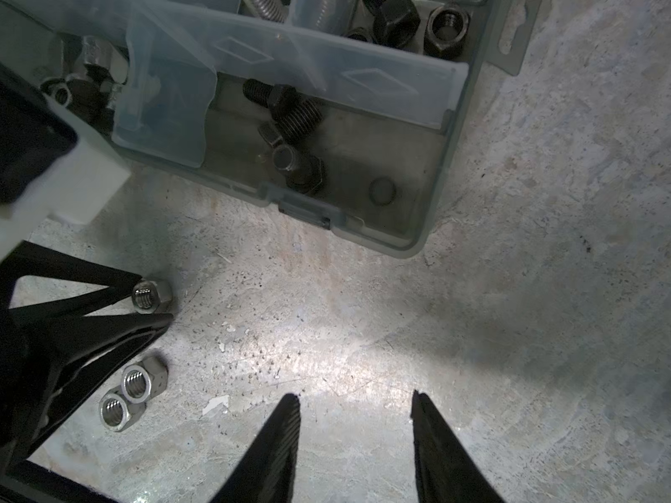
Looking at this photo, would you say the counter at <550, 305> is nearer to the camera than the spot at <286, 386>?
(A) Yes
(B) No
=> A
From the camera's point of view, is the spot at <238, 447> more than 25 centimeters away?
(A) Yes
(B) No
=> B
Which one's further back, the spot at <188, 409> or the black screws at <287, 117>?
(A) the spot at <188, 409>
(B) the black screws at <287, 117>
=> A
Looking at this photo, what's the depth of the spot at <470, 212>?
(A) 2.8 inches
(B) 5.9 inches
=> B
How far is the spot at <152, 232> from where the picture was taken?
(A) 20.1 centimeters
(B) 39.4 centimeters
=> A
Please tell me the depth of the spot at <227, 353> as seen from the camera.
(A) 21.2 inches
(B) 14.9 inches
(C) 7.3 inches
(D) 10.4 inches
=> C
